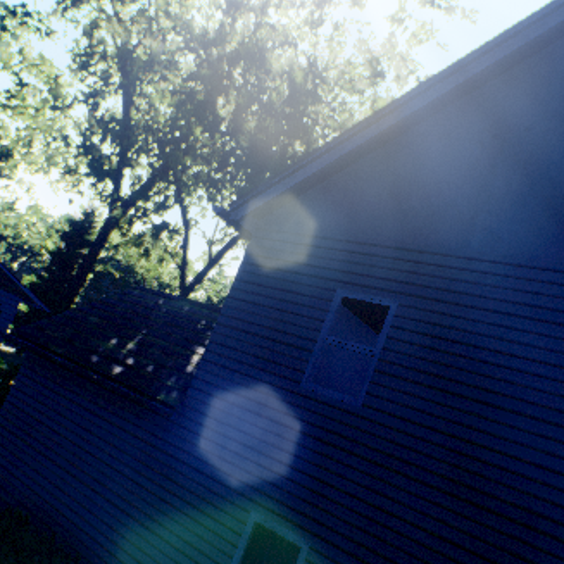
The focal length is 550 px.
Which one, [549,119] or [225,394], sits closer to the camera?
[549,119]

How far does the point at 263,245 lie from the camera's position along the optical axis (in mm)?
9669

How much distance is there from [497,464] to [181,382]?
215 inches

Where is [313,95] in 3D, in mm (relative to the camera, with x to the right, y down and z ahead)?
(1317, -8038, 24805)

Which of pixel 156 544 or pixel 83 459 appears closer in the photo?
pixel 156 544

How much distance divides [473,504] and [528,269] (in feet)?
9.77

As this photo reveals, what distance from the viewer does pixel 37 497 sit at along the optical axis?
399 inches

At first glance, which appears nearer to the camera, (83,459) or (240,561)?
(240,561)

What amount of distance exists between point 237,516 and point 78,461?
3.80m

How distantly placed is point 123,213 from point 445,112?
23.2 metres

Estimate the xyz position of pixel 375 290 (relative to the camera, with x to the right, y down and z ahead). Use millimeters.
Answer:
(1354, 155, 8141)

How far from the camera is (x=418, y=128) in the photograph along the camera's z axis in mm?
8923

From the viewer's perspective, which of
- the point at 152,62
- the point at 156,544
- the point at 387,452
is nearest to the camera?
the point at 387,452

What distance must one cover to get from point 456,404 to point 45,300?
49.6 meters

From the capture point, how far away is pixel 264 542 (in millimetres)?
7809

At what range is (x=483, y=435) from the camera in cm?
656

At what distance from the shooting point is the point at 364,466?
23.4 feet

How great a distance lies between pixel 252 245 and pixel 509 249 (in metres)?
4.27

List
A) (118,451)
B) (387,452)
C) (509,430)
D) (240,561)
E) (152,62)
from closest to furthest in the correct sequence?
1. (509,430)
2. (387,452)
3. (240,561)
4. (118,451)
5. (152,62)

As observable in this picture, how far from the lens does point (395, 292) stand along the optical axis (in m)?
7.95

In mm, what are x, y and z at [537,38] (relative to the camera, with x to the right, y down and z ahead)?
(3461, -3274, 7876)

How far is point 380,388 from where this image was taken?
24.5 feet

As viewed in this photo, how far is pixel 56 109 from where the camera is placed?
24.0 m
